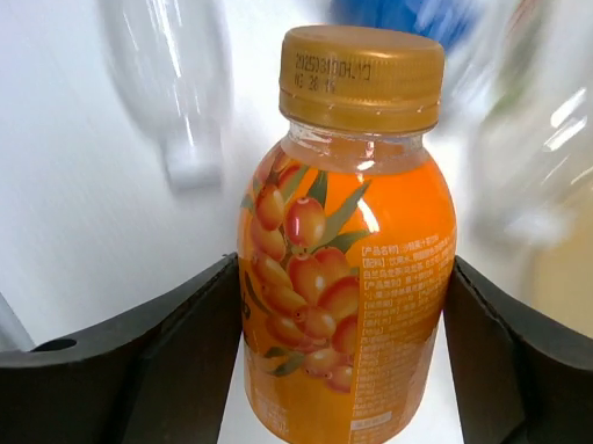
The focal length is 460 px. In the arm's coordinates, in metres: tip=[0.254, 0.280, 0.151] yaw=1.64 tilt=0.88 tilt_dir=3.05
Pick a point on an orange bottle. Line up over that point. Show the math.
Orange bottle: pixel (347, 277)
Where the gripper would land: (345, 264)
Gap right in the picture ≈ -0.007 m
Gap up in the picture ≈ 0.003 m
Picture right, in the arm's axes = (cos(yaw), sin(yaw)) = (cos(1.64), sin(1.64)) = (-0.069, 0.998)
Picture up, in the arm's axes = (-sin(yaw), cos(yaw)) = (-0.998, -0.069)
Move = gap right × picture right + gap up × picture up = -0.007 × (-0.069, 0.998) + 0.003 × (-0.998, -0.069) = (-0.003, -0.007) m
Goal = tip + move = (0.254, 0.280) + (-0.003, -0.007) = (0.251, 0.273) m
Length of the move = √((-0.003)² + (-0.007)²) = 0.008 m
Lined up already (within 0.02 m)? 0.008 < 0.02, so yes
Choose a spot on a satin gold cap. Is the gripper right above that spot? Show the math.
Satin gold cap: pixel (362, 74)
Where the gripper would land: (345, 264)
Gap right in the picture ≈ -0.006 m (measured parallel to the ground, though from here the point appears right of the landing spot)
Gap up in the picture ≈ 0.046 m
Picture right, in the arm's axes = (cos(yaw), sin(yaw)) = (cos(1.64), sin(1.64)) = (-0.069, 0.998)
Picture up, in the arm's axes = (-sin(yaw), cos(yaw)) = (-0.998, -0.069)
Move = gap right × picture right + gap up × picture up = -0.006 × (-0.069, 0.998) + 0.046 × (-0.998, -0.069) = (-0.045, -0.009) m
Goal = tip + move = (0.254, 0.280) + (-0.045, -0.009) = (0.209, 0.271) m
Length of the move = √((-0.045)² + (-0.009)²) = 0.046 m
Lined up (within 0.02 m)? 0.046 ≥ 0.02, so no
